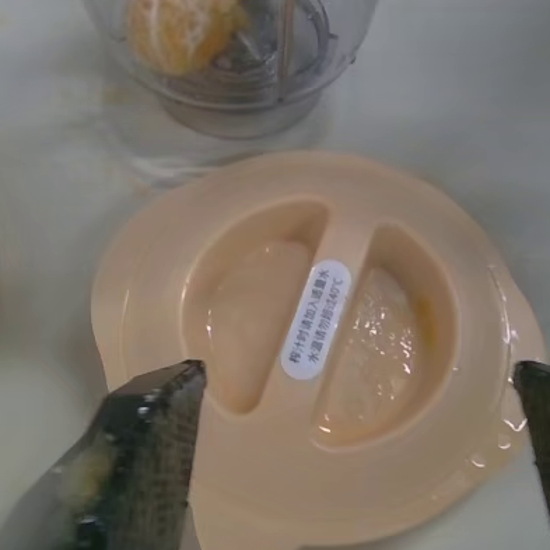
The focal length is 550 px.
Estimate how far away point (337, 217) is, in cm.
17.8
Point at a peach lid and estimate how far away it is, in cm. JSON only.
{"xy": [358, 321], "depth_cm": 17.5}
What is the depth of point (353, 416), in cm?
16.1
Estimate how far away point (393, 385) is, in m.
0.167
